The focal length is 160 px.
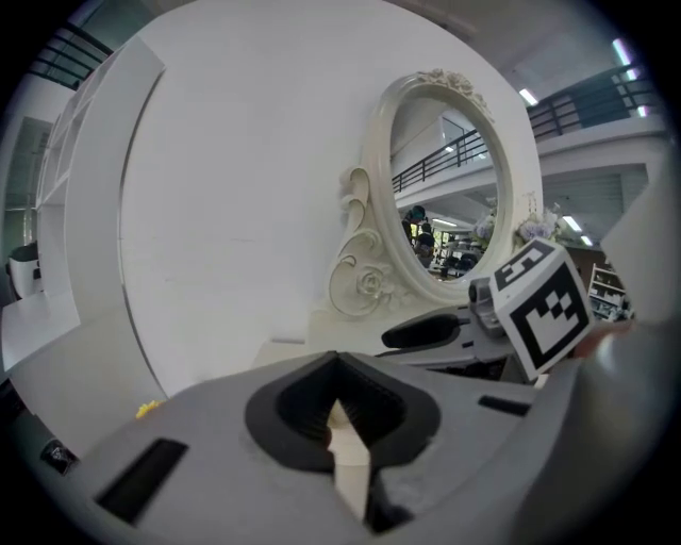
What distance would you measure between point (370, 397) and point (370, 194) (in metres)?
0.318

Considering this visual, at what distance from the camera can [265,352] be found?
13.62 inches

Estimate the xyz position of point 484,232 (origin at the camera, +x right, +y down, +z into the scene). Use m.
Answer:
(0.538, -0.150, 0.463)

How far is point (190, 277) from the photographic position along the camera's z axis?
38.8 centimetres

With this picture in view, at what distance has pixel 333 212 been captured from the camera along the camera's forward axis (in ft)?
1.187

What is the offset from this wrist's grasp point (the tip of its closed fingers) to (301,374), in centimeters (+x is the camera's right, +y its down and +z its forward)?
(-2.7, -0.2, -3.8)

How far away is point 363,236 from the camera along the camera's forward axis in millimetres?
314

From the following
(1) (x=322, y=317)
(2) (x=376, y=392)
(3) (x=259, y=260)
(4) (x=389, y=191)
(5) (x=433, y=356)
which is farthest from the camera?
(3) (x=259, y=260)

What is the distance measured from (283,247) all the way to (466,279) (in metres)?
0.525

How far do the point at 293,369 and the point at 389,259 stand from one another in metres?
0.302

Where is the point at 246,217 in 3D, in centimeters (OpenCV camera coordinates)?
(-23.8, -14.3, 36.9)

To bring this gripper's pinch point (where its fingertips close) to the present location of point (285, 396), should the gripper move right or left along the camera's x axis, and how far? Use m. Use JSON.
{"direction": "left", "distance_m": 0.031}

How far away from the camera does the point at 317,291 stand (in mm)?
412

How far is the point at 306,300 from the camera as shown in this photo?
417 mm

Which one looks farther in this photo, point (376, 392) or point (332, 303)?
point (332, 303)

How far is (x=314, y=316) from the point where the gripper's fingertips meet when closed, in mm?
244

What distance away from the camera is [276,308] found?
1.383 feet

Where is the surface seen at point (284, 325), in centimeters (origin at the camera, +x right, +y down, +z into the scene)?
(-15.3, 14.7, 43.1)

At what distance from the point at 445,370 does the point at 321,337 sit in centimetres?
21.9

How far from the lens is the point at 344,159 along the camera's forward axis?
0.330m

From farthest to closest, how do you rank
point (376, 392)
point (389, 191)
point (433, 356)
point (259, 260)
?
point (259, 260) → point (389, 191) → point (433, 356) → point (376, 392)

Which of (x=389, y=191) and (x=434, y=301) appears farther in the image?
(x=434, y=301)

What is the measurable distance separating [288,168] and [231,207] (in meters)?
0.181

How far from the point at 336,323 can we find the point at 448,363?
258 mm

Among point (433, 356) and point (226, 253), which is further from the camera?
point (226, 253)

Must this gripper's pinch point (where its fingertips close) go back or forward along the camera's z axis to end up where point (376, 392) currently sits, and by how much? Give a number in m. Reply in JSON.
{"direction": "back", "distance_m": 0.044}

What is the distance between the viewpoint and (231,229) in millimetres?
373
